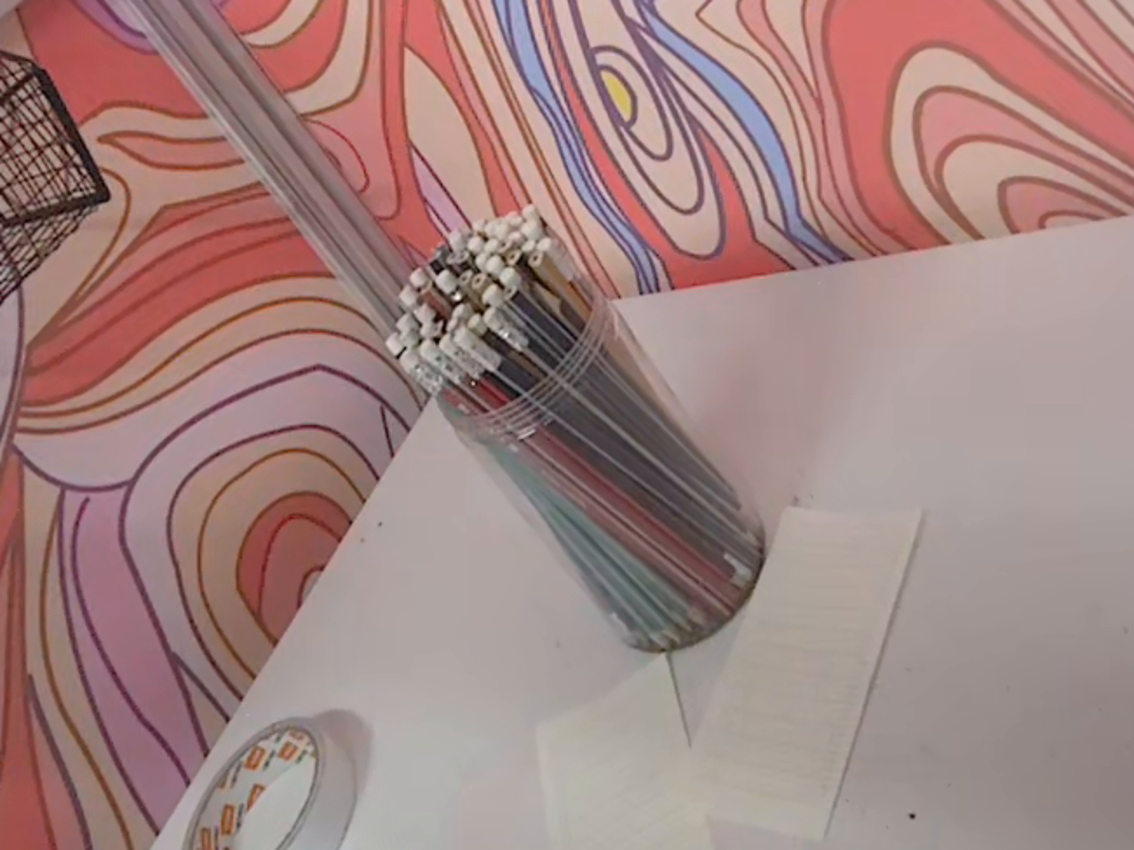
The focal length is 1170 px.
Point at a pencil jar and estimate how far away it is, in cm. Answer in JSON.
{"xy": [514, 340], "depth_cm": 44.9}
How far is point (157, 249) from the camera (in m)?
0.765
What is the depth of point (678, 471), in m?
0.504
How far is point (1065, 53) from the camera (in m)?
0.560
